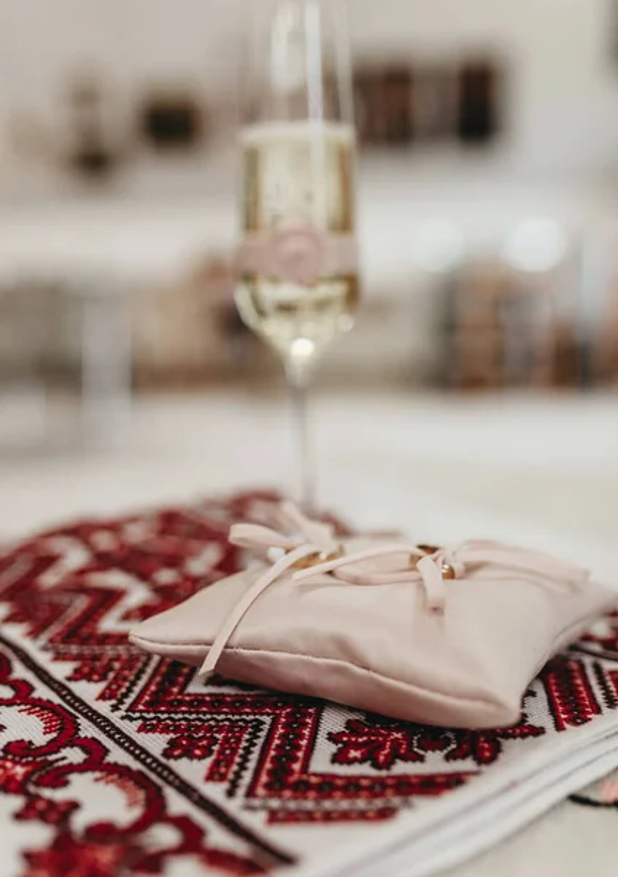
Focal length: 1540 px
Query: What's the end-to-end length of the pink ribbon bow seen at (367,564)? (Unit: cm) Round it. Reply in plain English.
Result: Tip to tip, the pink ribbon bow seen at (367,564) measures about 11 centimeters.
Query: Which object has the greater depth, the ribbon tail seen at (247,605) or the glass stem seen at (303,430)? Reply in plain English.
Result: Between the ribbon tail seen at (247,605) and the glass stem seen at (303,430), the object deeper in the scene is the glass stem.
